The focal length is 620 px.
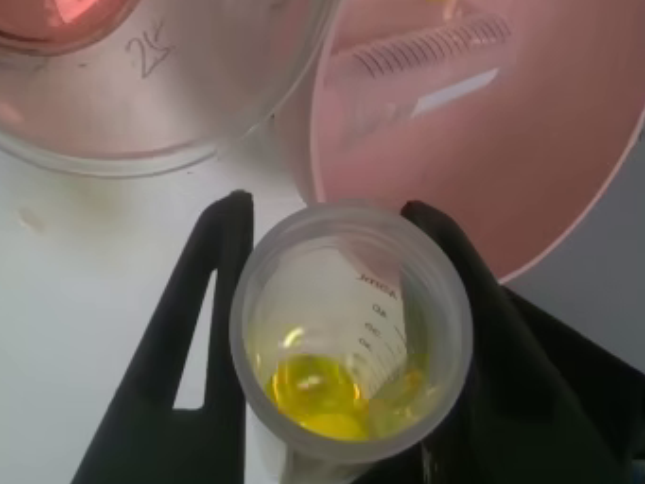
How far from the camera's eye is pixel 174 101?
21.5 cm

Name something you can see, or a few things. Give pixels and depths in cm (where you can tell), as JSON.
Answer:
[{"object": "bowl", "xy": [505, 70], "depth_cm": 25.5}, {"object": "beaker", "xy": [82, 14]}]

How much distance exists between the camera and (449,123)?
0.266m

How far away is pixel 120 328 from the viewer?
0.243 meters

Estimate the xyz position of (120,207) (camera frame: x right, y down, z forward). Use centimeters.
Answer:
(-7.5, -1.3, 22.1)

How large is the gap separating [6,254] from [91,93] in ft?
0.209

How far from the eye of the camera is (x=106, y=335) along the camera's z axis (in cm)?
24.2

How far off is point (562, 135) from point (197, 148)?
144 millimetres

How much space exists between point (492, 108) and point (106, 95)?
6.15 inches

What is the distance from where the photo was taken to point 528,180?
255 millimetres

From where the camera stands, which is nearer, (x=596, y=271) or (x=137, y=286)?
(x=137, y=286)

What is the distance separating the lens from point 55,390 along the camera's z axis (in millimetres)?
239

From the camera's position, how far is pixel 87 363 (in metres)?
0.242

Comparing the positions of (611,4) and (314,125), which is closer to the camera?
(314,125)

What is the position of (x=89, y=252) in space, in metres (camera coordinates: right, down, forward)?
(-0.087, 0.004, 0.222)

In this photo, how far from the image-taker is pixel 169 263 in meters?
0.243

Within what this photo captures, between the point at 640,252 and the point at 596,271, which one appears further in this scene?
the point at 596,271

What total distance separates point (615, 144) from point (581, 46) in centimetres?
4.0
